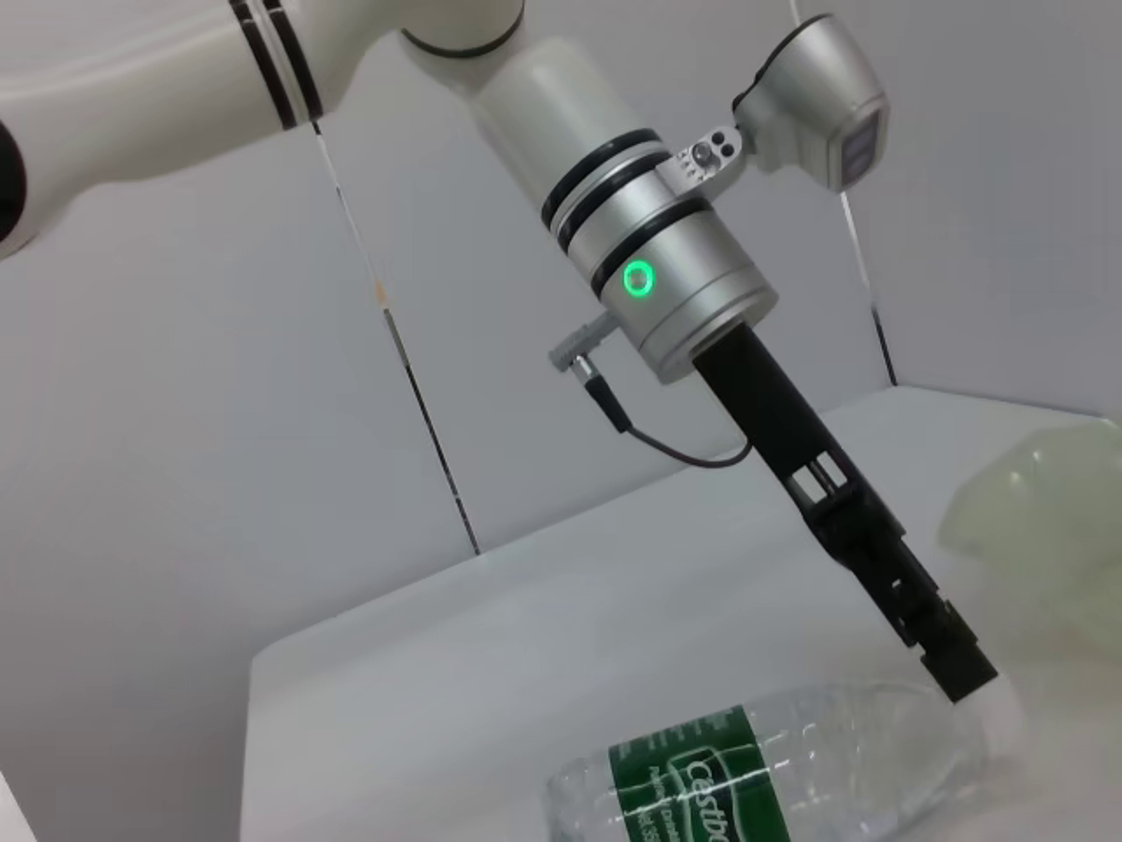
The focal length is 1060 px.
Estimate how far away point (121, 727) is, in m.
0.849
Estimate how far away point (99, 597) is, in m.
0.827
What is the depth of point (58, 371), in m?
0.795
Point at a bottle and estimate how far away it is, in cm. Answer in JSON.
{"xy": [835, 762], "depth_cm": 40.1}
